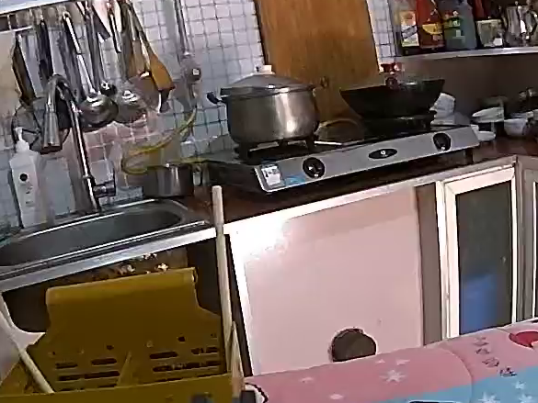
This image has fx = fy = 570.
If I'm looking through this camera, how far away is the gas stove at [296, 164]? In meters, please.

Approximately 1.328 m

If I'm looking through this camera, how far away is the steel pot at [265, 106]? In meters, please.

Approximately 1.395 m

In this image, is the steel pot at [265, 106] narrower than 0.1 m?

No

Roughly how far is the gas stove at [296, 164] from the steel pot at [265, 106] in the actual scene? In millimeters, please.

Approximately 186 mm

